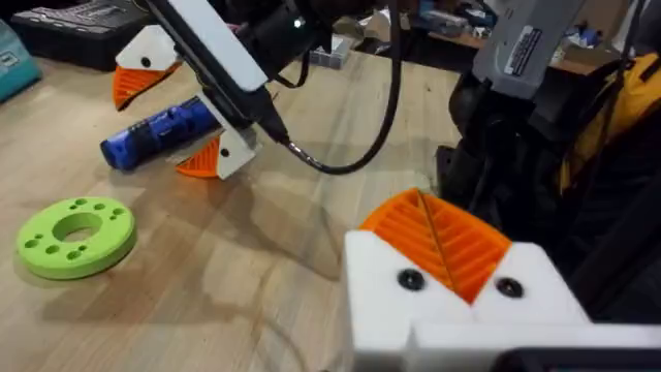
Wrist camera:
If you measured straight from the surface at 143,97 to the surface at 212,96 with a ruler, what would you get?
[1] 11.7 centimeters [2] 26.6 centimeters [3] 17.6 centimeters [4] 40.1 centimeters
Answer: [2] 26.6 centimeters
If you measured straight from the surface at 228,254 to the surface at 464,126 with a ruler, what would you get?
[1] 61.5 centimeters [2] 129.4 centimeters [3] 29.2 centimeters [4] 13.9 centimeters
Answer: [3] 29.2 centimeters
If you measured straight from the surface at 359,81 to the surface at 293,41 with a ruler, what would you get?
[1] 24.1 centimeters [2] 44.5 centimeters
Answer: [2] 44.5 centimeters
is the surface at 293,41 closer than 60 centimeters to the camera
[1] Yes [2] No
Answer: [1] Yes
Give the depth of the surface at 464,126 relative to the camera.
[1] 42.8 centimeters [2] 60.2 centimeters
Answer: [1] 42.8 centimeters
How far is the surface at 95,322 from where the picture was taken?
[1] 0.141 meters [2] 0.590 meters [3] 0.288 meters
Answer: [3] 0.288 meters
